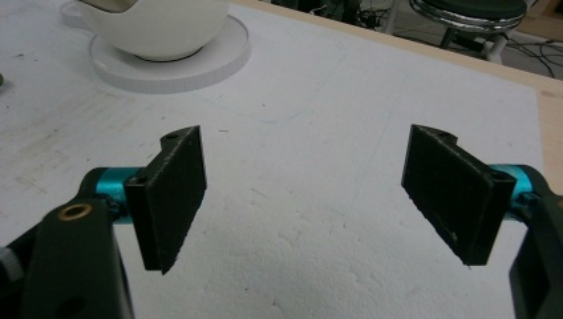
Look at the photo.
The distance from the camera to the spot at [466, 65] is 13 inches.
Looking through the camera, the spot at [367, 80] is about 12 inches away.
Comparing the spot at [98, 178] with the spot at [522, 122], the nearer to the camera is the spot at [98, 178].
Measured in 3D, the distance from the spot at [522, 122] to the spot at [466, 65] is 4 inches.
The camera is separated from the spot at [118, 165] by 8 inches.
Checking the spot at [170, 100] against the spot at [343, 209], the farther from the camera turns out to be the spot at [170, 100].
